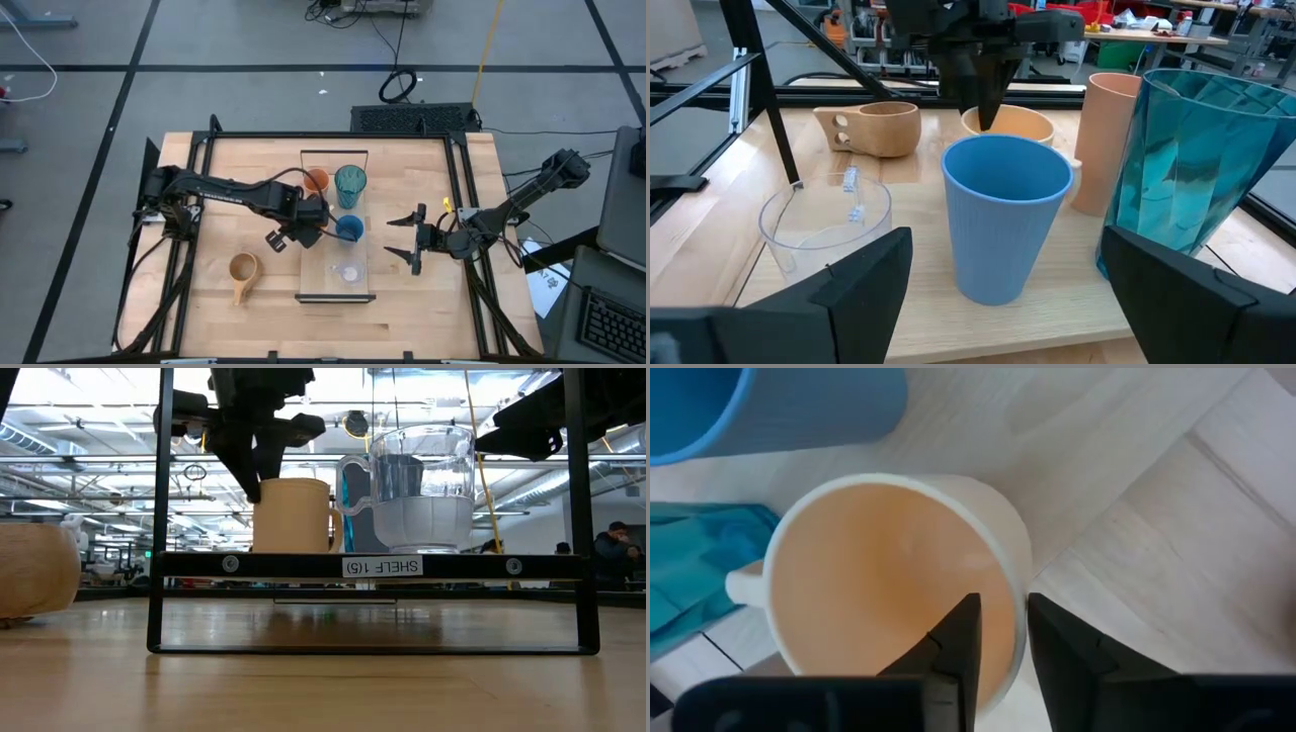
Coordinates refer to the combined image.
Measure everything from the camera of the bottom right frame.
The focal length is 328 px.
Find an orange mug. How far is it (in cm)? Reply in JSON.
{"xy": [892, 570], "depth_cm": 16.7}
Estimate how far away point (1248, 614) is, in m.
0.199
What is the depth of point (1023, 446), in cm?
16.5
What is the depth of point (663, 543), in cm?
13.8
